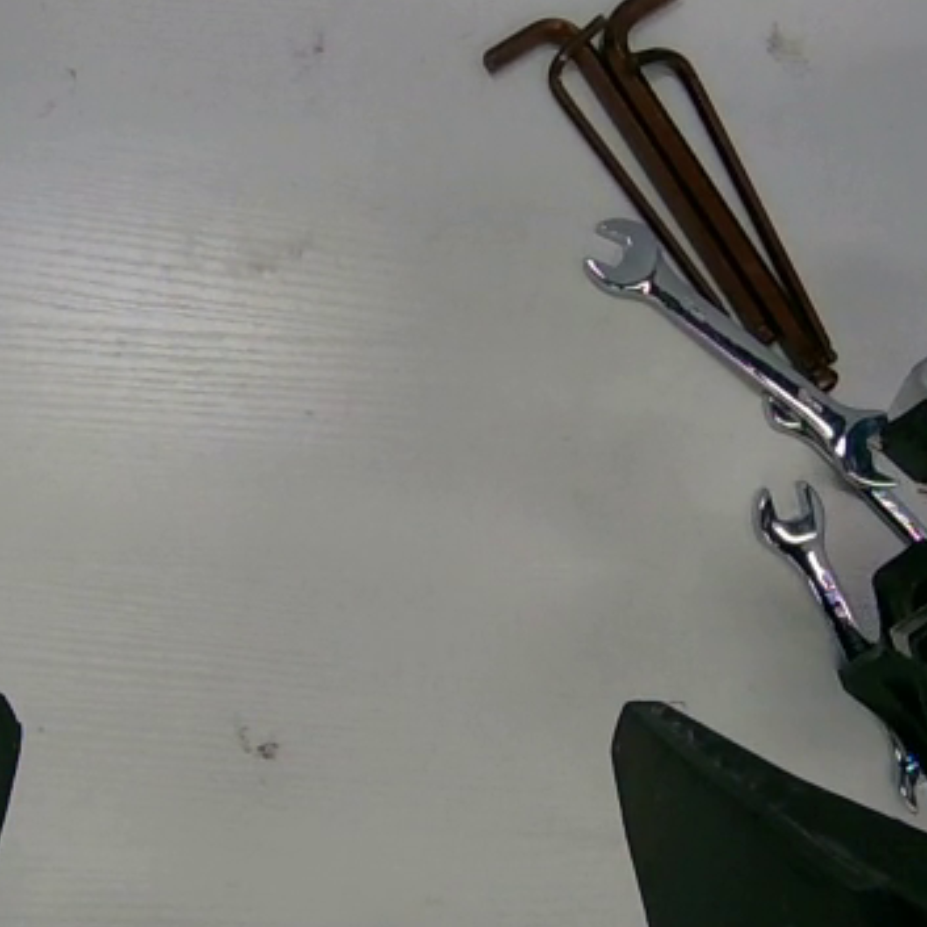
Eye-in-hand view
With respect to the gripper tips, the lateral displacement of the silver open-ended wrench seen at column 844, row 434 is 0.203m right.
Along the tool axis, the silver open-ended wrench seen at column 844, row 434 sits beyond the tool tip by 0.232m.
